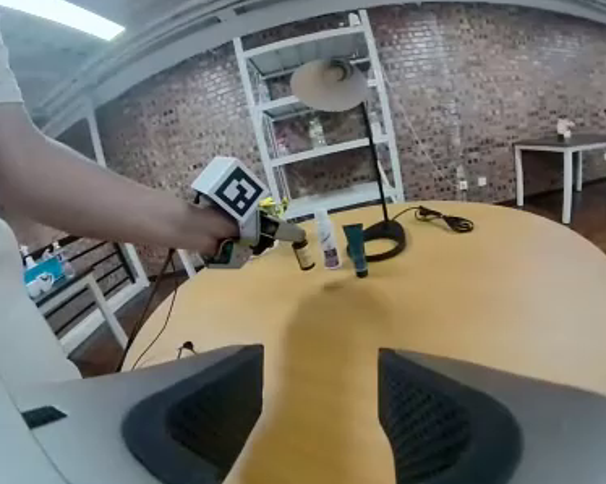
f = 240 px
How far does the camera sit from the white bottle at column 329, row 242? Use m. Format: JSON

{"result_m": 0.52}

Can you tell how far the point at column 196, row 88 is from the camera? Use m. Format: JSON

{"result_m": 2.24}

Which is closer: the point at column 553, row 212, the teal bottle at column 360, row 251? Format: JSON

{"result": "teal bottle at column 360, row 251"}

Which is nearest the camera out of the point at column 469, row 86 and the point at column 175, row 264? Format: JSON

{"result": "point at column 469, row 86"}

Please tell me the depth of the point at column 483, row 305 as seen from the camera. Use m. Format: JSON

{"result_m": 0.30}

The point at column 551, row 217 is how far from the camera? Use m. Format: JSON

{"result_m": 1.70}

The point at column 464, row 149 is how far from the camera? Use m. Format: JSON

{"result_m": 2.14}

